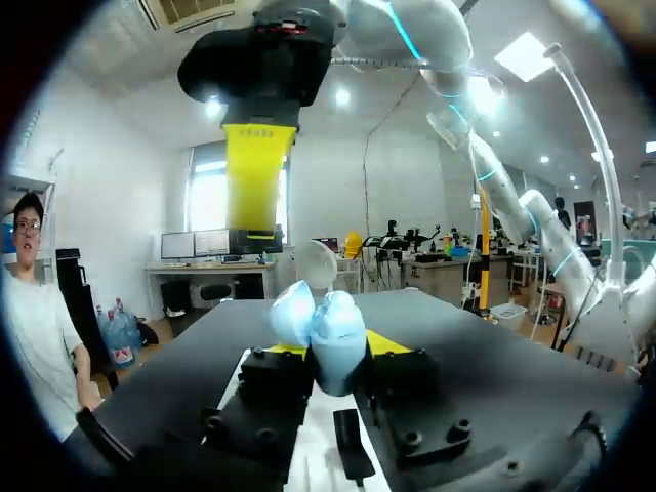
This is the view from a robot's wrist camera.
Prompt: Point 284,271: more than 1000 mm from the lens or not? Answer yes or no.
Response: yes

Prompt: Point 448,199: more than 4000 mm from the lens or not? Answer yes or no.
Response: no

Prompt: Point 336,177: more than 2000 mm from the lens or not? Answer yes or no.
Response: yes

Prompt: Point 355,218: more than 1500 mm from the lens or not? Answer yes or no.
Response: yes

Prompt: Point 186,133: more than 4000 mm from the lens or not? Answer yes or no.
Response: no

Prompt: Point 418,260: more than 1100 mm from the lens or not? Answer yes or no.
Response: yes

